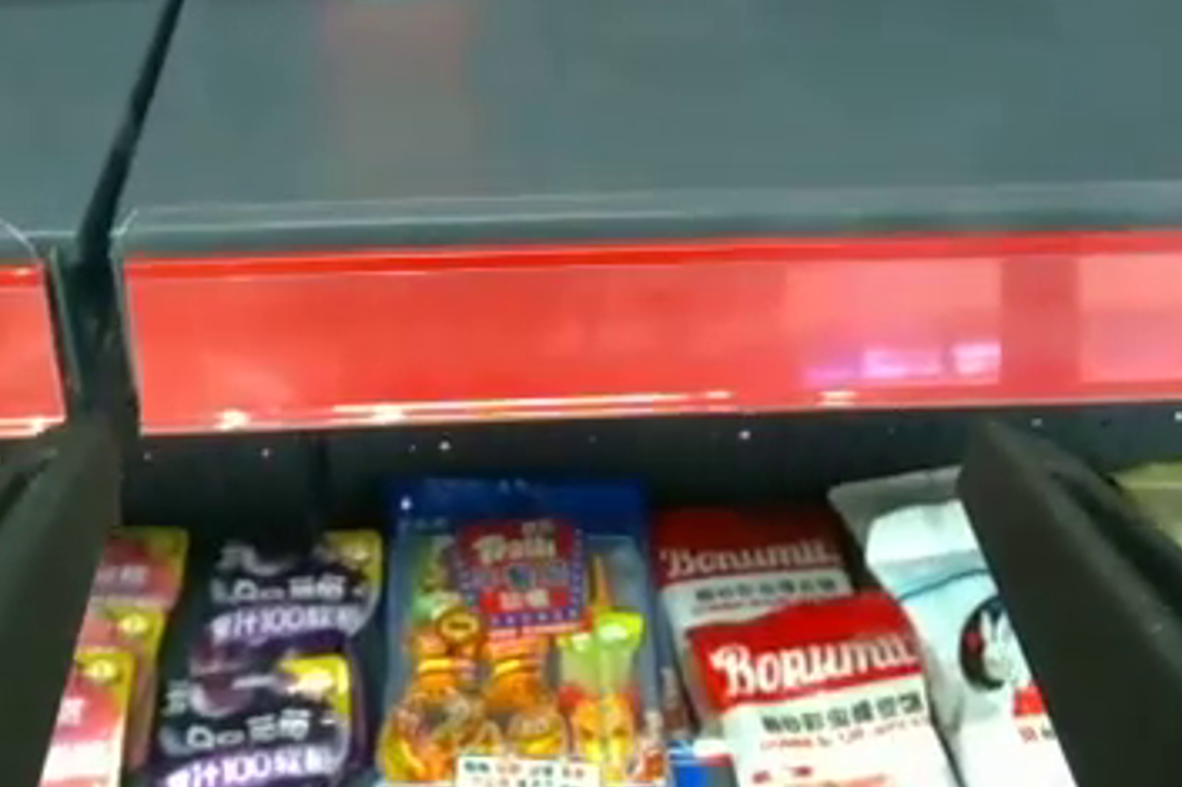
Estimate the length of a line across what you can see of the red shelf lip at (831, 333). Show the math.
Physical size ≈ 3.9 cm
Edges: (830, 240), (833, 408)
Size in the image = √((833 − 830)² + (408 − 240)²) = 168 px
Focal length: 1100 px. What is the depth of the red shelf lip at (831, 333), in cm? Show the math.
Depth = focal length × physical size ÷ size in the image = 1100 × 3.9 ÷ 168 = 25.5 cm
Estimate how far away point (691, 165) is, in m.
0.261
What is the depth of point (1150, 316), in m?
0.253
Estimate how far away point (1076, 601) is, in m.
0.100
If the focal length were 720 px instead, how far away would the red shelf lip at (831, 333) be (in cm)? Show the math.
Depth = focal length × physical size ÷ size in the image = 720 × 3.9 ÷ 168 = 16.7 cm
